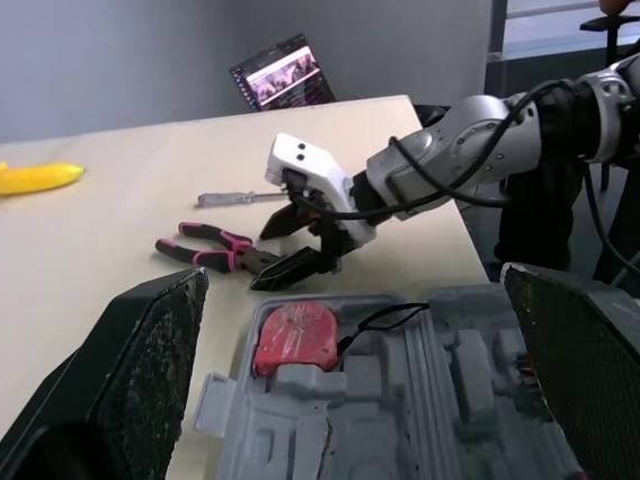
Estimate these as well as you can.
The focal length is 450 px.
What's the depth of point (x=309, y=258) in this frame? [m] The depth is 0.370 metres.
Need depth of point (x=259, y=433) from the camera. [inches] 10.5 inches.
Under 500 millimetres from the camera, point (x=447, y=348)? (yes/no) yes
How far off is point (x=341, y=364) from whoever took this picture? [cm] 30.1 centimetres or so.
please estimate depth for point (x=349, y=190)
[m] Close to 0.353 metres.
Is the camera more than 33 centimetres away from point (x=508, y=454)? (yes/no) no
